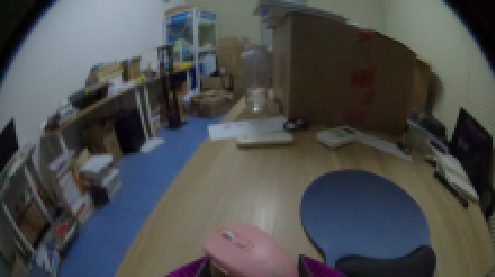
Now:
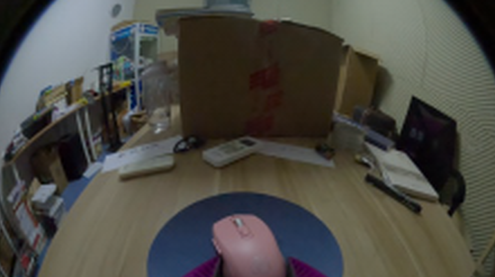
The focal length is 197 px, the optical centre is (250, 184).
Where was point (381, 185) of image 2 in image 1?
[444, 181]
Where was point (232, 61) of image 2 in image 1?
[338, 59]
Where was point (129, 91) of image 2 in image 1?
[189, 73]
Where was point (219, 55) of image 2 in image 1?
[327, 51]
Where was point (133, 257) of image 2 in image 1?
[285, 215]
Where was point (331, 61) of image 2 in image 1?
[409, 72]
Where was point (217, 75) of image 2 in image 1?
[325, 68]
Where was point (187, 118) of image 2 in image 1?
[295, 102]
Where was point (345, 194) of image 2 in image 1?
[423, 184]
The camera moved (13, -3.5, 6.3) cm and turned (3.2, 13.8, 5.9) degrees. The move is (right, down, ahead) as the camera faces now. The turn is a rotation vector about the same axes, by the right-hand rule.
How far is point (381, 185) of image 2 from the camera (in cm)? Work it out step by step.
In image 1: (444, 181)
Lens distortion: too large to triangulate
Depth ≈ 33.8 cm
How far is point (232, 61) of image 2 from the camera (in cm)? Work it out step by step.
In image 1: (338, 59)
Lens distortion: too large to triangulate
Depth ≈ 37.9 cm
